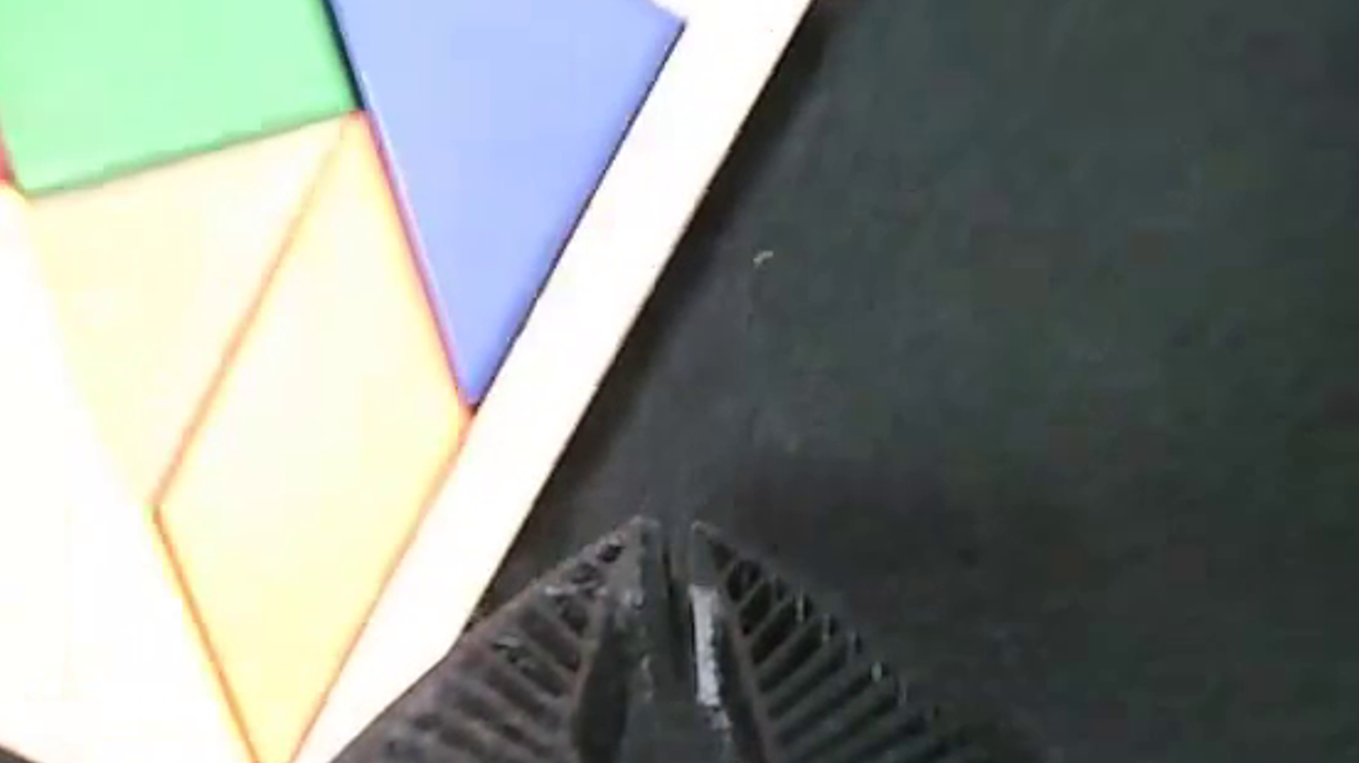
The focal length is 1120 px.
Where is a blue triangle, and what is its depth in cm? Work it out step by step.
Location: (481, 57)
Endpoints: (372, 121), (674, 17)
Apparent span = √((674 − 372)² + (121 − 17)²) = 319 px
Real span ≈ 3.5 cm
Depth = focal length × real span ÷ apparent span = 1120 × 3.5 ÷ 319 = 12.3 cm
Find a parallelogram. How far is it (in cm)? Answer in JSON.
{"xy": [308, 454], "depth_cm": 13.0}
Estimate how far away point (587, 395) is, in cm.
13.1
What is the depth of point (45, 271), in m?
0.125
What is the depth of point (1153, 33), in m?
0.131
